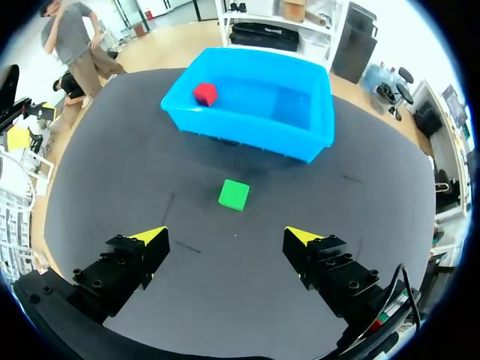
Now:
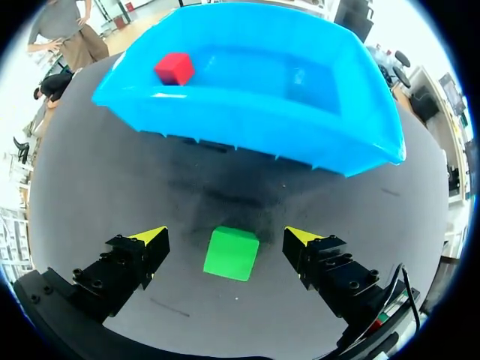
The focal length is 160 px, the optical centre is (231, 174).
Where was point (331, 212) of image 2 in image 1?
[297, 184]
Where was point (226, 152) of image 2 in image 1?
[235, 146]
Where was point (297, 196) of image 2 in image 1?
[274, 172]
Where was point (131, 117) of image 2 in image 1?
[181, 121]
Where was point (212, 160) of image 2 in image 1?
[226, 150]
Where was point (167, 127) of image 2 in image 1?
[201, 129]
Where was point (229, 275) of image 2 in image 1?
[232, 206]
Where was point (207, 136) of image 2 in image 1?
[225, 136]
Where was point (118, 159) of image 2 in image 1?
[164, 146]
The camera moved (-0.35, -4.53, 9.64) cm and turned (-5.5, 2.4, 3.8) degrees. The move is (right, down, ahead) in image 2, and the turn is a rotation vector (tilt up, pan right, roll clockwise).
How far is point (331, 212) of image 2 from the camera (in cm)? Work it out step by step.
Same point in image 1: (297, 184)
Lens distortion: too large to triangulate
Estimated depth ≈ 11.6 cm
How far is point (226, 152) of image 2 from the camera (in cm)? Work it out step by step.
Same point in image 1: (235, 146)
Lens distortion: small
Without the rotation = (235, 146) rotated by (5.5, -2.4, -3.8) degrees = (226, 130)
Parallax in y = 130 − 152 = -22 px
Pixels from centre = 130 − 174 = -44 px
Depth = (focal length × move down − pixels from centre × move ahead) / parallax = (160 × (-4.53) − (-44) × 9.64) / (-22) = (-724.8 − (-424.16)) / (-22) = -300.64 / (-22) = 13.7 cm
